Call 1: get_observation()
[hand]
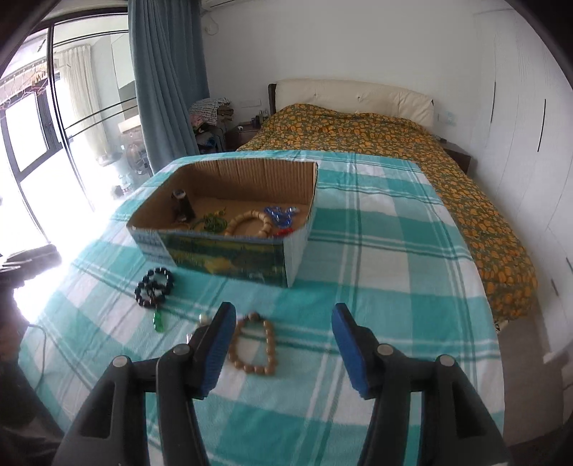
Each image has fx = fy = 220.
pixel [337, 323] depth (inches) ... 4.1
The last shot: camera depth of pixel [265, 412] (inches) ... 6.9
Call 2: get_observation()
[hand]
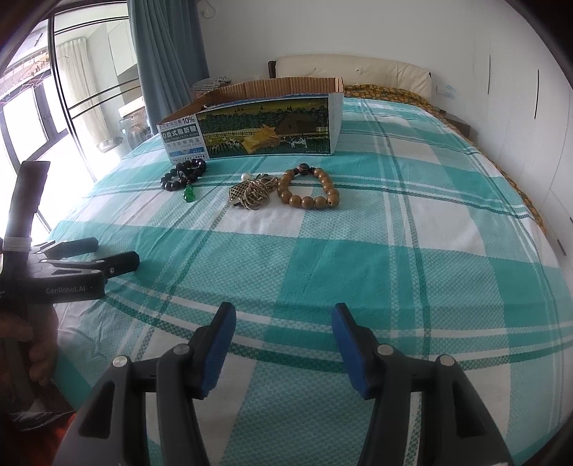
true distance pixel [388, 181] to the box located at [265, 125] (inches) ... 6.7
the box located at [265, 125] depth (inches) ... 10.0
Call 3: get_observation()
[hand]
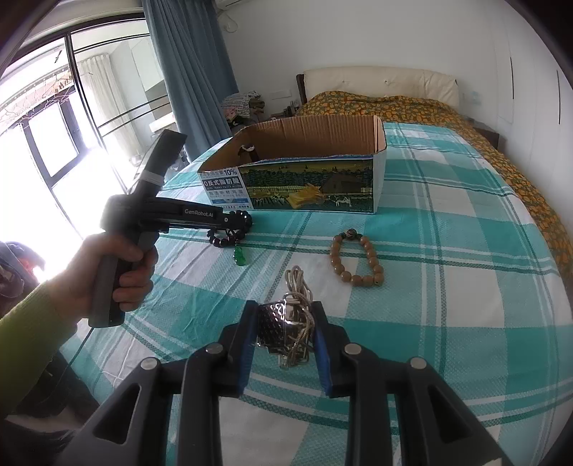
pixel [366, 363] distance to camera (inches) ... 2.5
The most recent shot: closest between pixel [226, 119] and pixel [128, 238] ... pixel [128, 238]
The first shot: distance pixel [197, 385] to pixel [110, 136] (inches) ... 134.5
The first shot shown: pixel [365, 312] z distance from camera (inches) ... 9.8
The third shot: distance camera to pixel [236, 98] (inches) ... 80.8
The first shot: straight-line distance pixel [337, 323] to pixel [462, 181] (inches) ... 61.3
